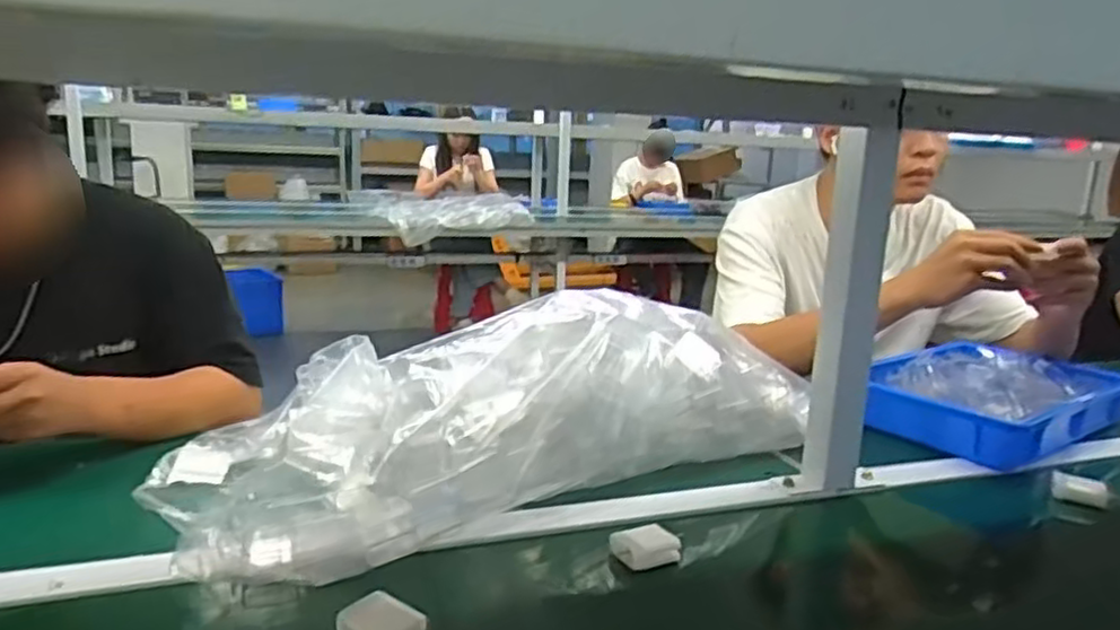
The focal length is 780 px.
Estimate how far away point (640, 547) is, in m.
0.647
